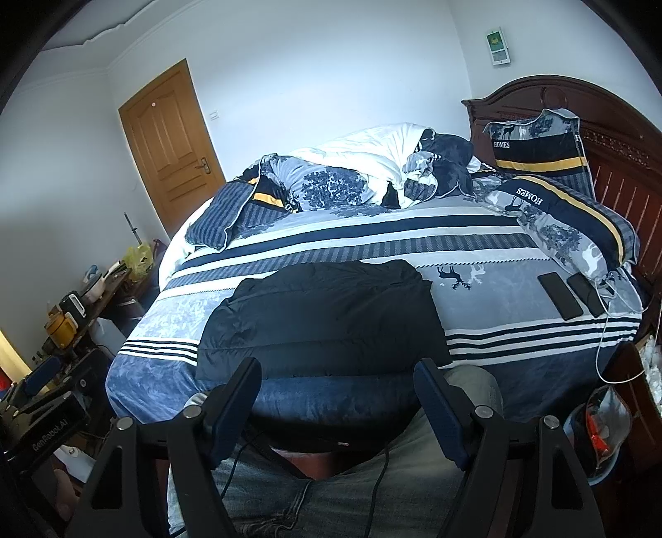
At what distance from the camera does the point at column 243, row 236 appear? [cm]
123.9
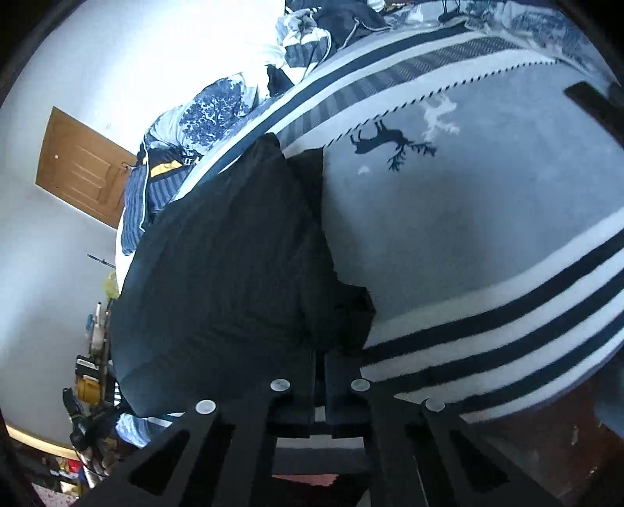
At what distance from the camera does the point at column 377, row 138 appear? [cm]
23.1
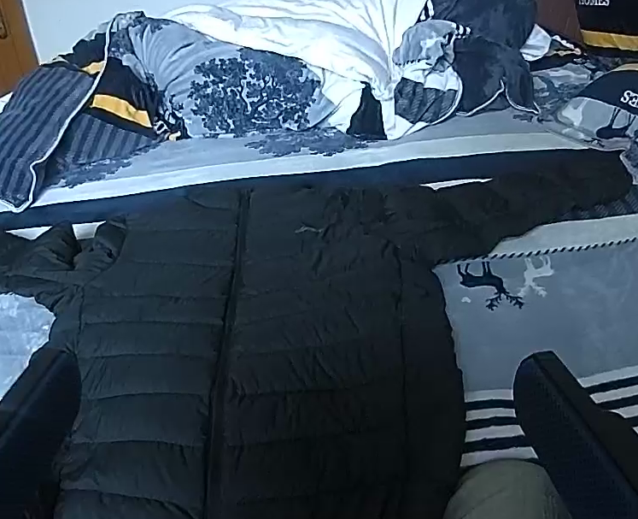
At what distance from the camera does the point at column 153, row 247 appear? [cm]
80.9
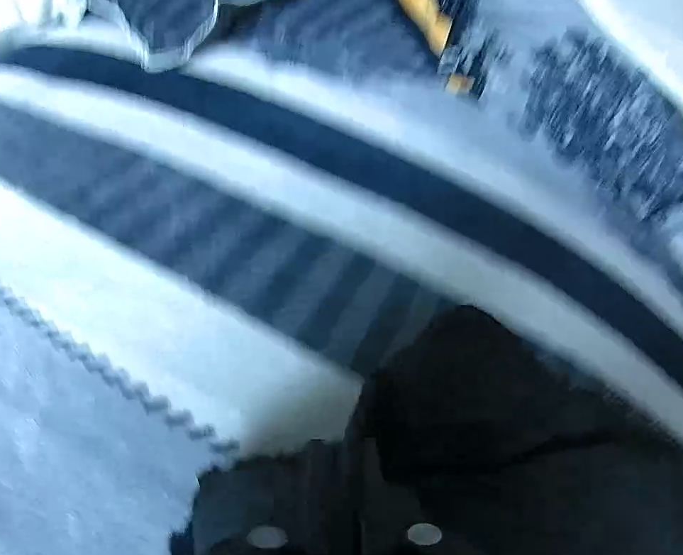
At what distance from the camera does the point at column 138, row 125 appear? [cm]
36.9
